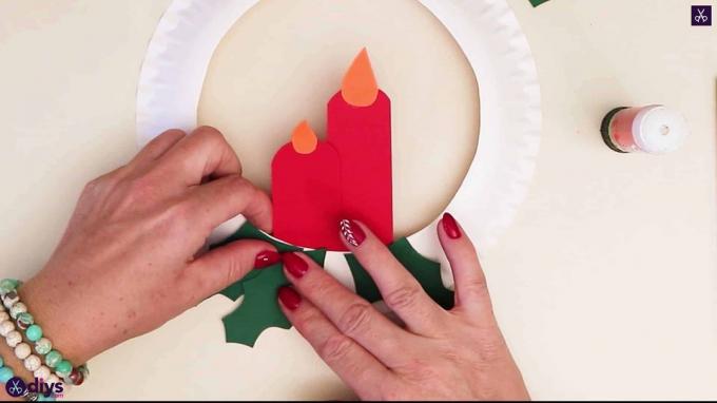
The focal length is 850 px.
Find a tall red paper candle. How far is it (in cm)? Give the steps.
Location: (363, 148)
Edge pixels: (361, 51), (382, 241)
Span in the image = sqrt((382 - 361)^2 + (241 - 51)^2) = 191 px
True span ≈ 10.9 cm
Depth = focal length * true span / span in the image = 850 * 10.9 / 191 = 48.5 cm
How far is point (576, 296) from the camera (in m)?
0.525
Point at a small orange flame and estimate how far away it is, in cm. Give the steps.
Location: (360, 81)
Edge pixels: (359, 106), (362, 49)
Span in the image = sqrt((362 - 359)^2 + (106 - 49)^2) = 57 px
True span ≈ 3.2 cm
Depth = focal length * true span / span in the image = 850 * 3.2 / 57 = 47.7 cm
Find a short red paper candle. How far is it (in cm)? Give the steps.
Location: (307, 191)
Edge pixels: (302, 122), (311, 247)
Span in the image = sqrt((311 - 302)^2 + (247 - 122)^2) = 125 px
True span ≈ 7.1 cm
Depth = focal length * true span / span in the image = 850 * 7.1 / 125 = 48.3 cm
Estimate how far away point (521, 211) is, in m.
0.519
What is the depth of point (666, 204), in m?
0.526
